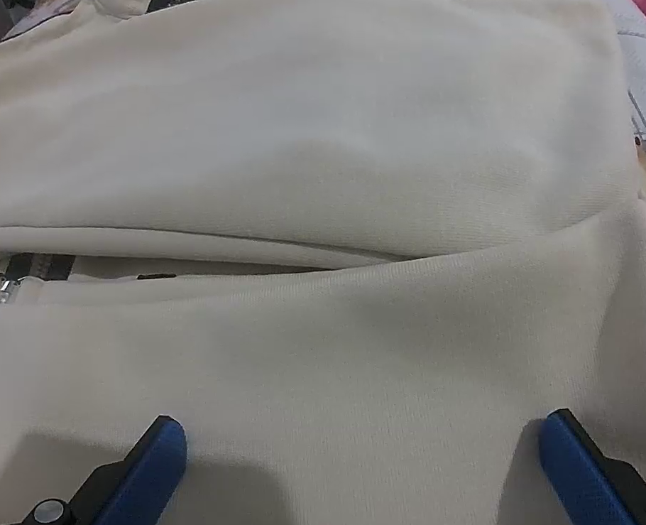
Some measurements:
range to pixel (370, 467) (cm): 10.1
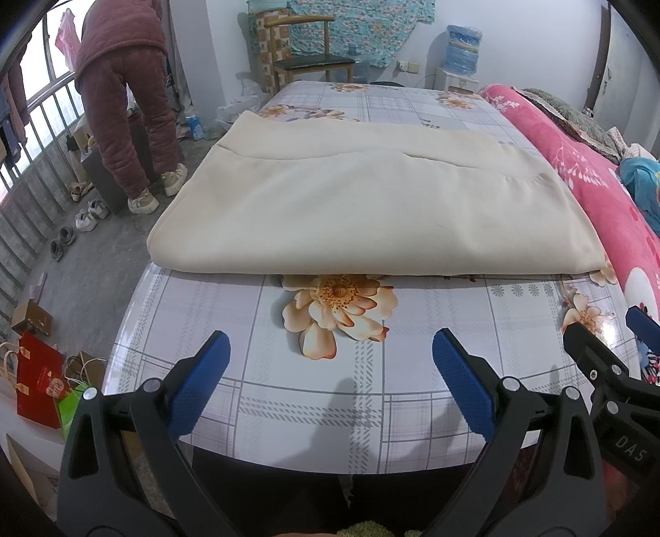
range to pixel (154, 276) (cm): 21.5
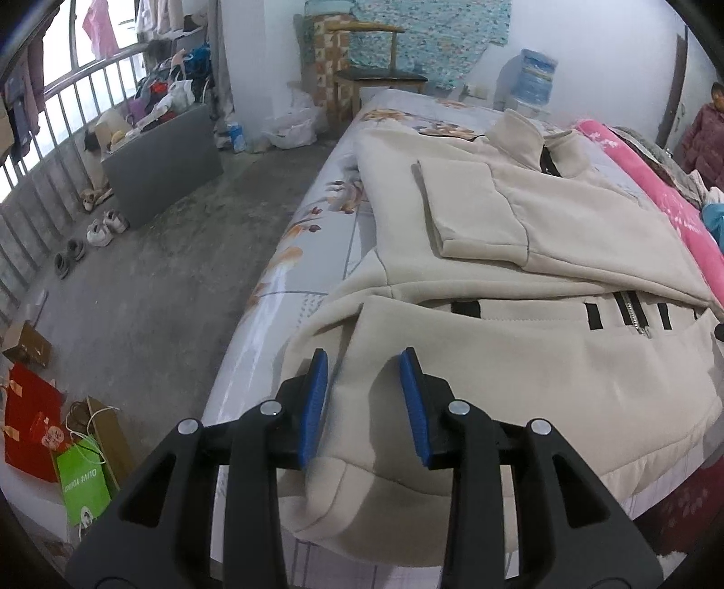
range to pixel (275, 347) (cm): 14.1
